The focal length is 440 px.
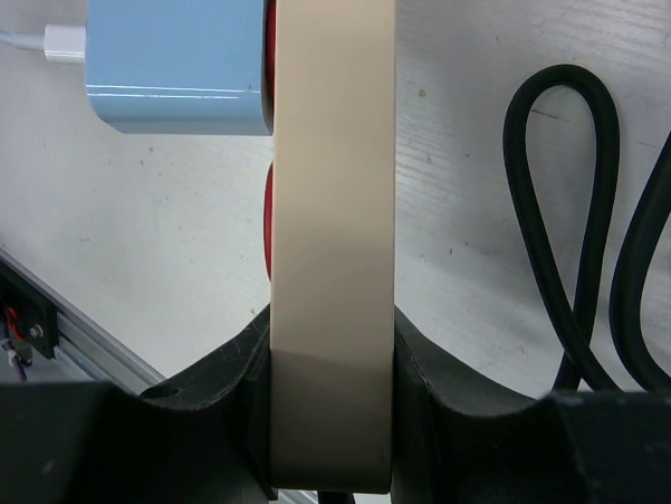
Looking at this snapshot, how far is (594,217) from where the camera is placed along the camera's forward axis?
15.6 cm

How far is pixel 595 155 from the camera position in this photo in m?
0.15

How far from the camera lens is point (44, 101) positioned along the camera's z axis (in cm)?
33.1

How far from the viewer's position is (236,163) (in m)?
0.25

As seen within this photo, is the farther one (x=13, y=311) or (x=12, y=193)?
(x=13, y=311)

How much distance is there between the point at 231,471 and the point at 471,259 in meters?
0.15

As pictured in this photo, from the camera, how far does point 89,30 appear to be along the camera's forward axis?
10.5cm

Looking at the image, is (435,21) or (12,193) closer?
(435,21)

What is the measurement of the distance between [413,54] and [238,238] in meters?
0.14

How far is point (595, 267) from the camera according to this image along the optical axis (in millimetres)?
160

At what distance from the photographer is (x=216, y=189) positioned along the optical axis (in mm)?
261

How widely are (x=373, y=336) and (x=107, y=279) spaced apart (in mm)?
329

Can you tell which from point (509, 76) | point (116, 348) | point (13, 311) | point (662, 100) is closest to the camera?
point (662, 100)

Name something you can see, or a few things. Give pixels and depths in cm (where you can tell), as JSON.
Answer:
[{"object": "beige socket strip", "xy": [332, 205], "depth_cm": 10.0}, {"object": "light blue plug", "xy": [174, 57], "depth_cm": 10.4}, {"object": "black cable", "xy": [597, 238]}]

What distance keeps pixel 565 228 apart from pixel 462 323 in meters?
0.06

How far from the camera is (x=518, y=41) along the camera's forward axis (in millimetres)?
156

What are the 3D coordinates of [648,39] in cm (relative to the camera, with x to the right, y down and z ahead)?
(9.9, -6.7, 13.7)

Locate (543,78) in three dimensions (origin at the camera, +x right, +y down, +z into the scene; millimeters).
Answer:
(72, -60, 152)
